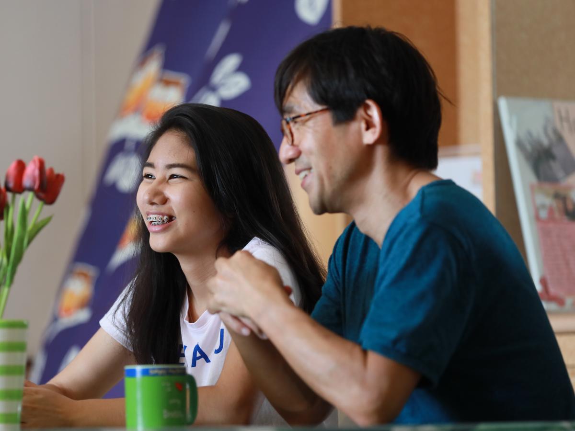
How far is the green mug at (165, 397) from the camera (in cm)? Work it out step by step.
Edges: (124, 397), (197, 397)
True span: about 9.5 cm
Span in the image = 197 - 124 = 73 px
Focal length: about 1740 px
Distance = focal length * true span / span in the image = 1740 * 9.5 / 73 = 226.4 cm
